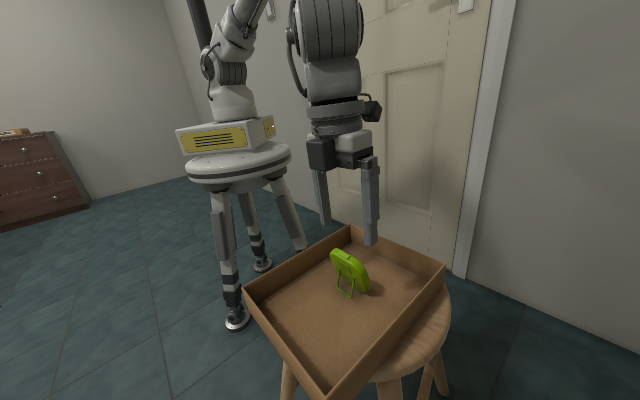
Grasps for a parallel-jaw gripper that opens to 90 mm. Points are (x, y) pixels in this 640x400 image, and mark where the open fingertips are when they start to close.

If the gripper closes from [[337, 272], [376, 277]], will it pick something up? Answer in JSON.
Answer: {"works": false, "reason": "slips"}

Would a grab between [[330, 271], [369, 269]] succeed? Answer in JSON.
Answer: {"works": true}

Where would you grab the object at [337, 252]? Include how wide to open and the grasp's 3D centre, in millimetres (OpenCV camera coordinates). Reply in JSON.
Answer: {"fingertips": [[324, 271], [374, 268]], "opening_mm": 78, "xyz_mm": [46, 111, 357]}

